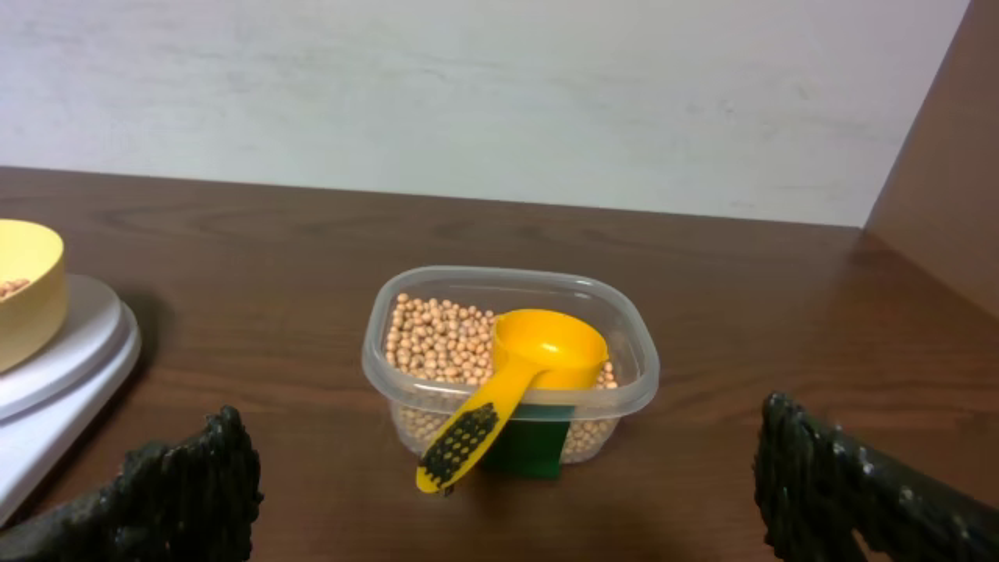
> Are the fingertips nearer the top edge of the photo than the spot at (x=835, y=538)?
yes
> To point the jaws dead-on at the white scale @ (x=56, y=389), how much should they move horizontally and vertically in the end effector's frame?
left 0.235 m and down 0.094 m
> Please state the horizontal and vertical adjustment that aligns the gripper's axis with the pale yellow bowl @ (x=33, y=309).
left 0.239 m and down 0.051 m
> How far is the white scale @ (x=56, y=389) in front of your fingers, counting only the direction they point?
0.146 m
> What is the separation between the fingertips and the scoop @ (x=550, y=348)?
0.203 m
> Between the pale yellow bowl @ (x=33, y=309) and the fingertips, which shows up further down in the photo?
the fingertips
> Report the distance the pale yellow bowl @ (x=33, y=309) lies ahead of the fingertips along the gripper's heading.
0.155 m
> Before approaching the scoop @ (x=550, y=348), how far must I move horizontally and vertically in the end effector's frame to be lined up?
right 0.031 m and down 0.088 m
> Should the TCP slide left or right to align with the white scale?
left
